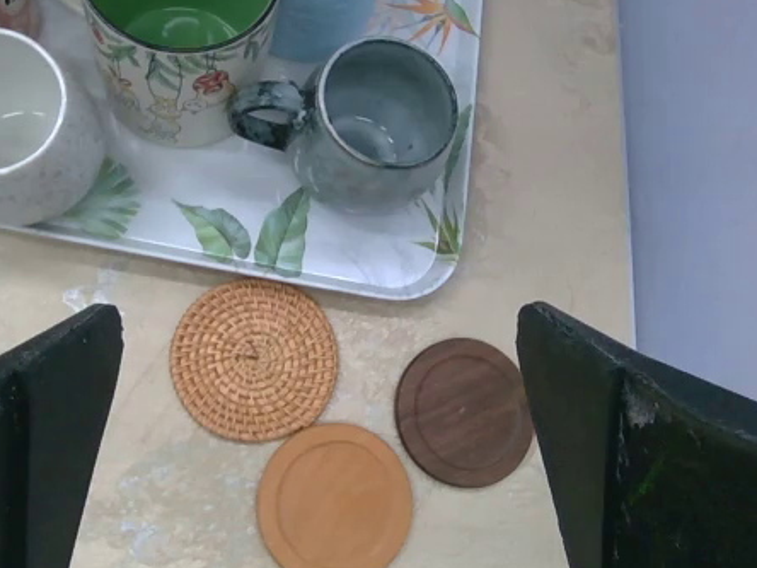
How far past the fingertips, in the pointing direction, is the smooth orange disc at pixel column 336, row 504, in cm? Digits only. 4.3
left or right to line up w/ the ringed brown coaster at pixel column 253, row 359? left
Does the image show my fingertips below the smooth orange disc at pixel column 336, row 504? No.
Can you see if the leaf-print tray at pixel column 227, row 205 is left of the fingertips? Yes.
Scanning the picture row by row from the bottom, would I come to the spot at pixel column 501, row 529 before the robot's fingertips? Yes.
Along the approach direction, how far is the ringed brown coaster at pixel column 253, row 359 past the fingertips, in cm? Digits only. 11.7
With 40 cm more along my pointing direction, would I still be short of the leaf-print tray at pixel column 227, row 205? No.
